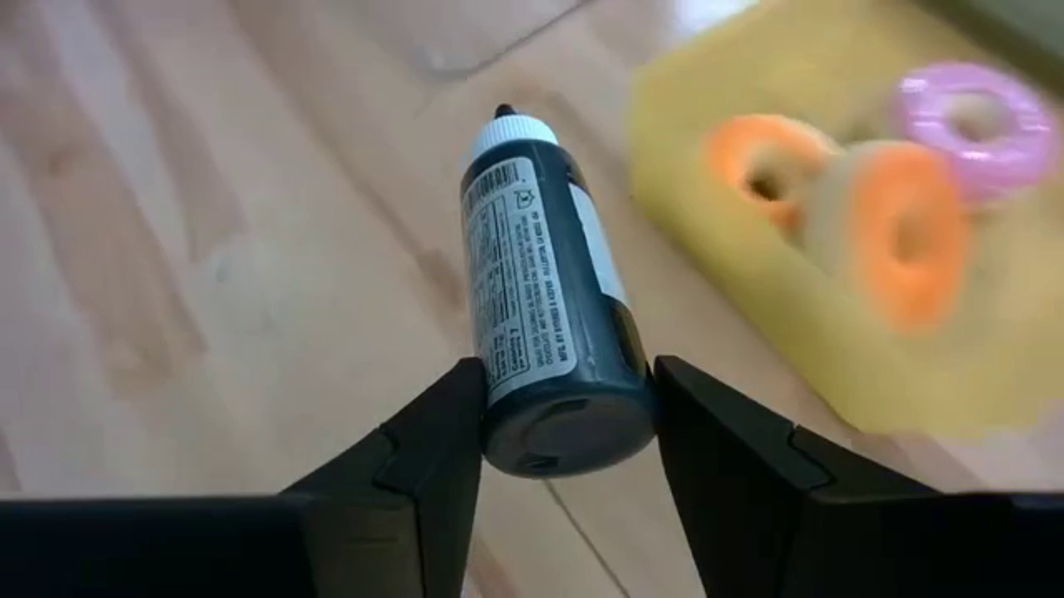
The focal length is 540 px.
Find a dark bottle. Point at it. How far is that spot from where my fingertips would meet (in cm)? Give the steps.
Where the fingertips would meet: at (583, 387), depth ≈ 10.9 cm
Dark bottle: at (541, 316), depth ≈ 10.4 cm
Ahead = object depth - fingertip depth = 10.4 - 10.9 = -0.5 cm
Right of the fingertips ≈ -0.8 cm
Down from the fingertips ≈ -1.4 cm
Straight-line distance = √(ahead² + right² + down²) = √((-0.5)² + (-0.8)² + (-1.4)²) = 1.7 cm
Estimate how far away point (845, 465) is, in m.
0.064
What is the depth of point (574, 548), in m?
0.214
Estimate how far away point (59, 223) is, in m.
0.270
